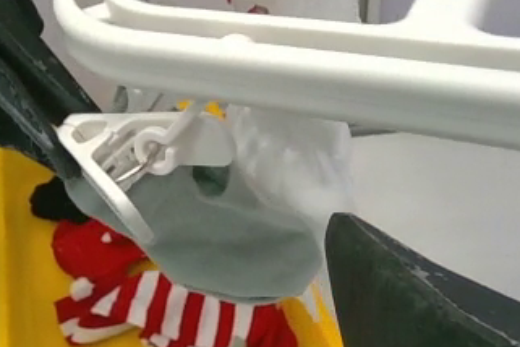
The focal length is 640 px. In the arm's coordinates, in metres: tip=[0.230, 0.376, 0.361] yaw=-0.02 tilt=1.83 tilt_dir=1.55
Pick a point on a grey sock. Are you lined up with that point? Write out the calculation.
Grey sock: pixel (247, 232)
Where the gripper would land if it went straight down: below the picture
Error right in the picture ≈ 0.027 m
Error up in the picture ≈ 0.030 m
Picture right, in the arm's axes = (cos(yaw), sin(yaw)) = (cos(-0.02), sin(-0.02)) = (1.000, -0.020)
Picture up, in the arm's axes = (-sin(yaw), cos(yaw)) = (0.020, 1.000)
Move = error right × picture right + error up × picture up = 0.027 × (1.000, -0.020) + 0.030 × (0.020, 1.000) = (0.028, 0.029) m
Target = tip + move = (0.230, 0.376) + (0.028, 0.029) = (0.258, 0.405) m
Length of the move = √(0.028² + 0.029²) = 0.040 m
Lined up (within 0.02 m)? 0.040 ≥ 0.02, so no
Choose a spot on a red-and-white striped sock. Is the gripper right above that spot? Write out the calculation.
Red-and-white striped sock: pixel (170, 320)
Where the gripper would land if it went straight down: below the picture
Error right in the picture ≈ 0.000 m
Error up in the picture ≈ 0.237 m
Picture right, in the arm's axes = (cos(yaw), sin(yaw)) = (cos(-0.02), sin(-0.02)) = (1.000, -0.020)
Picture up, in the arm's axes = (-sin(yaw), cos(yaw)) = (0.020, 1.000)
Move = error right × picture right + error up × picture up = 0.000 × (1.000, -0.020) + 0.237 × (0.020, 1.000) = (0.005, 0.237) m
Target = tip + move = (0.230, 0.376) + (0.005, 0.237) = (0.235, 0.613) m
Length of the move = √(0.005² + 0.237²) = 0.237 m
Lined up (within 0.02 m)? 0.237 ≥ 0.02, so no
